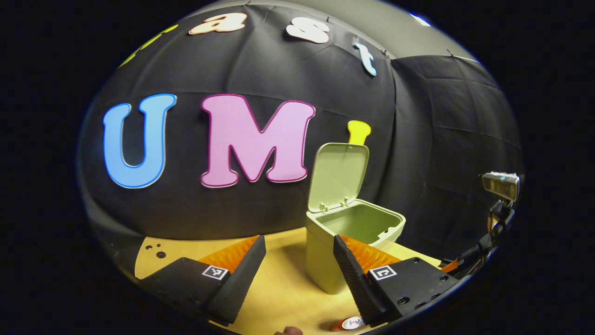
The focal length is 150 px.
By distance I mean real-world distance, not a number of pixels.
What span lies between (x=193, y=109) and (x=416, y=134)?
1105 mm

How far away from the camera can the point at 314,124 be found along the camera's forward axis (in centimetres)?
48.6

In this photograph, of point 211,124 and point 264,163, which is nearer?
point 211,124

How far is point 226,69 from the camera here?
0.918 ft

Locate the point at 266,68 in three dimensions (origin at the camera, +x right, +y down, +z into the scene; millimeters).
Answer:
(-95, -342, 330)

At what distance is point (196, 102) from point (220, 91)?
0.072 m

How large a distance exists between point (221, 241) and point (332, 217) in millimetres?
472

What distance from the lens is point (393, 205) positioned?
81.2 cm

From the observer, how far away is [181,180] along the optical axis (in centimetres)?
34.3

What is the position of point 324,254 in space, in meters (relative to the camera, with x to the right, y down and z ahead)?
(0.058, 0.207, 0.280)

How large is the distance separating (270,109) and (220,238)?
56.8cm

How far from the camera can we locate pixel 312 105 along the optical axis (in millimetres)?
455

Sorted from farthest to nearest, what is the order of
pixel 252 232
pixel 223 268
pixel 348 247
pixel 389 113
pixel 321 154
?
pixel 389 113
pixel 252 232
pixel 321 154
pixel 348 247
pixel 223 268

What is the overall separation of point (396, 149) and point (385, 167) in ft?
0.497

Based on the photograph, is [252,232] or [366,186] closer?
[252,232]

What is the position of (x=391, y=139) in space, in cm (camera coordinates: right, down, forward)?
(55.0, -21.9, 74.5)

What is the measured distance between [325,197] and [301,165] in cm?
18.5

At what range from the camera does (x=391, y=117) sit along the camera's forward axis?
0.683 metres

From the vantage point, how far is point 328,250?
0.862 ft

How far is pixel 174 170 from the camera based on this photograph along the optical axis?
32.2 centimetres

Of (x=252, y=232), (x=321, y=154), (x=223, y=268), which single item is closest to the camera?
(x=223, y=268)

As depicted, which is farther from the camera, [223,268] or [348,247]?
[348,247]

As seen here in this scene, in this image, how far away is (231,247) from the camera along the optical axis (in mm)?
109
